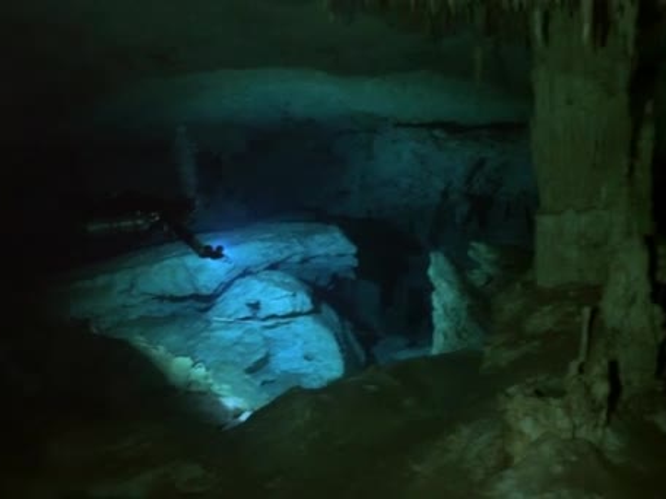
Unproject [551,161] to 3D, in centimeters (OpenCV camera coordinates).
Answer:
(229, -93, 730)

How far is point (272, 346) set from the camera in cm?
1266

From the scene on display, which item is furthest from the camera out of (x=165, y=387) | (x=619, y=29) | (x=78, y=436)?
(x=165, y=387)

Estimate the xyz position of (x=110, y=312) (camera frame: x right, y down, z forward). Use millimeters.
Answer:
(-3799, 1084, 11781)

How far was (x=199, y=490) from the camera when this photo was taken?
6.44m

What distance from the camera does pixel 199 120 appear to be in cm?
1354

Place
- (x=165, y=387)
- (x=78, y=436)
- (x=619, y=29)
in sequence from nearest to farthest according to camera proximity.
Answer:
(x=619, y=29) → (x=78, y=436) → (x=165, y=387)

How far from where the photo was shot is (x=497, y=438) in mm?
5950

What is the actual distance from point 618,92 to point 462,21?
6.77ft

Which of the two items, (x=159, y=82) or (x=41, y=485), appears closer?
(x=41, y=485)

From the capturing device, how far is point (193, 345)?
1170 centimetres

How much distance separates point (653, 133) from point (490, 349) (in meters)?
2.75

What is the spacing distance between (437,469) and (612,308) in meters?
2.07

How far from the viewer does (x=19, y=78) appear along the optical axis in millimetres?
9596

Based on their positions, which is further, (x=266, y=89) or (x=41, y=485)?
(x=266, y=89)

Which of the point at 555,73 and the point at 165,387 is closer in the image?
the point at 555,73

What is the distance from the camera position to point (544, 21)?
6893 mm

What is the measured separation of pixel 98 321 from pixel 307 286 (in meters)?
3.96

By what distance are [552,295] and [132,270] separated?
7.40 m

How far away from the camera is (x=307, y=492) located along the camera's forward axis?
616cm

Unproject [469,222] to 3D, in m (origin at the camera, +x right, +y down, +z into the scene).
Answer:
(3.37, -0.67, 17.12)

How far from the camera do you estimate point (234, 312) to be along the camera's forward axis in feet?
40.8

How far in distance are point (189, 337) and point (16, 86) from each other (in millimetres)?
4751
